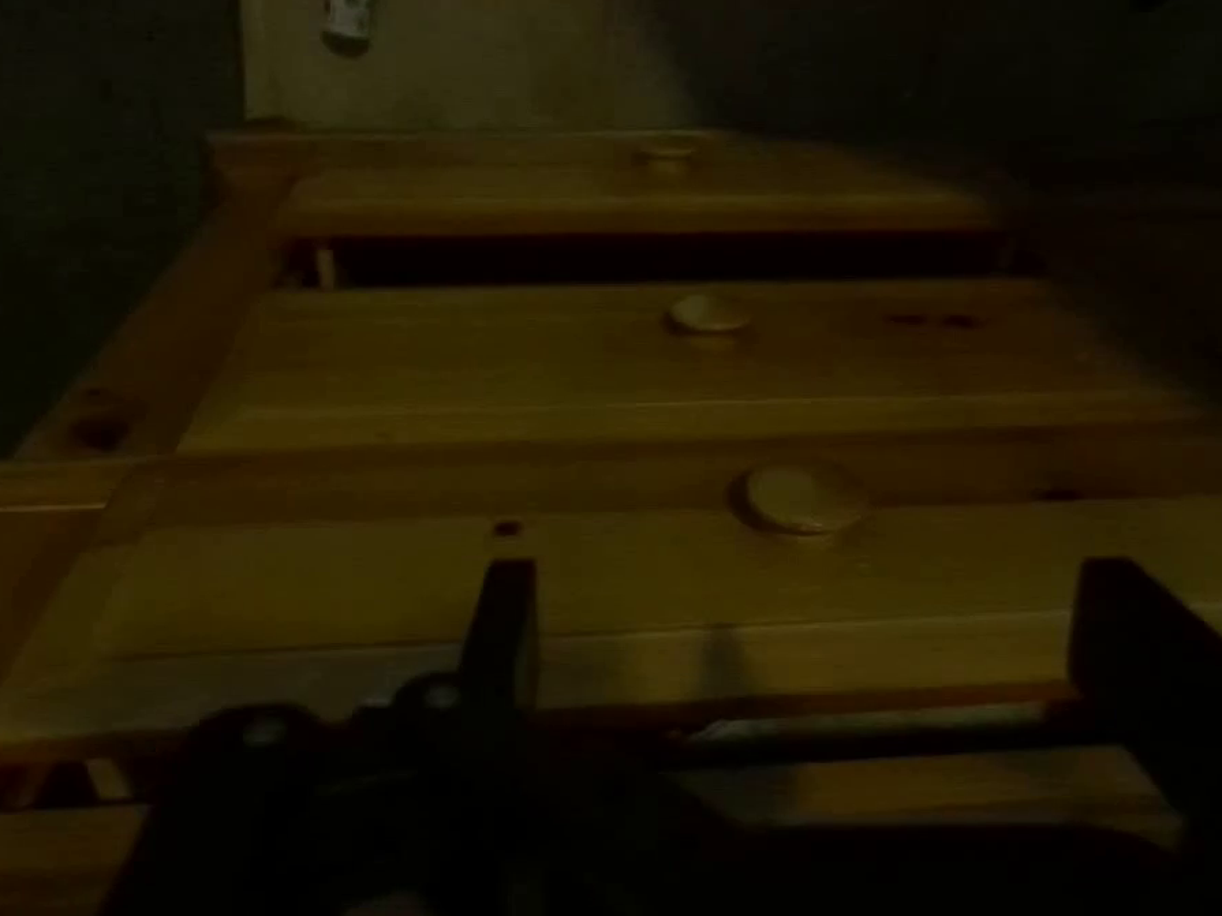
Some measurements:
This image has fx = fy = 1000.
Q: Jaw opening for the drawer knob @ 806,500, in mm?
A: Roughly 46 mm.
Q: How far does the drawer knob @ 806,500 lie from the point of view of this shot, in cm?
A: It's 37.3 cm away.
